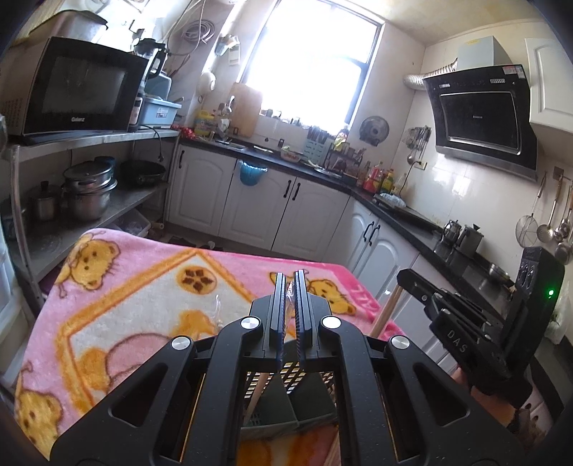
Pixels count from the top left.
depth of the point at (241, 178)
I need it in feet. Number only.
4.5
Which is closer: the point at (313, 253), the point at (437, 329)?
point at (437, 329)
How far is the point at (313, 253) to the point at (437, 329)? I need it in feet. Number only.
5.2
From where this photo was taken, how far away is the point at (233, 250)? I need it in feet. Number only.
5.4
